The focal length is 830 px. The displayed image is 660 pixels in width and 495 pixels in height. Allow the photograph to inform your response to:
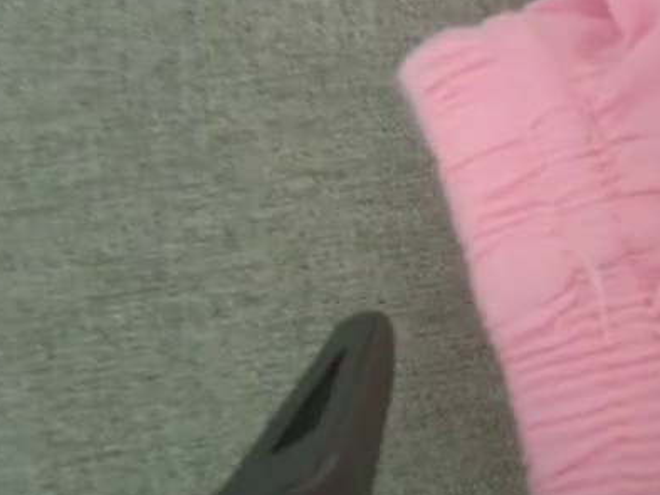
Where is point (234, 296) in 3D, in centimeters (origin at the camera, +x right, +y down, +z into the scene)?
(-1.3, 0.7, 13.3)

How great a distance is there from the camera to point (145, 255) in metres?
0.136

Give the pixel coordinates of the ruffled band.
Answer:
(613,438)

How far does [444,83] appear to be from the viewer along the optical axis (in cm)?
10.7

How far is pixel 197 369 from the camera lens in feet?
0.435

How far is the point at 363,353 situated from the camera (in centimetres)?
9.8

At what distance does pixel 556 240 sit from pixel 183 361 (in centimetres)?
6.1

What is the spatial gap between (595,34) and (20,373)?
0.094 m

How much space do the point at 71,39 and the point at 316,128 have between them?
4.0 cm

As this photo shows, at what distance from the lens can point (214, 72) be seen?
0.139 m

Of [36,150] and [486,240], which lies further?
[36,150]

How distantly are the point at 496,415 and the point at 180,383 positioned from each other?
46 millimetres

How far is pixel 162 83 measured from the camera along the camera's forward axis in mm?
140

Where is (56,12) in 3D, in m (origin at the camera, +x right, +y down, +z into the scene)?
(-0.041, -0.036, 0.144)

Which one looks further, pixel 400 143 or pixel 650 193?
pixel 400 143

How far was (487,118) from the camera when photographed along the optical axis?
10.4 cm

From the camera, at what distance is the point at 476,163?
0.103 meters
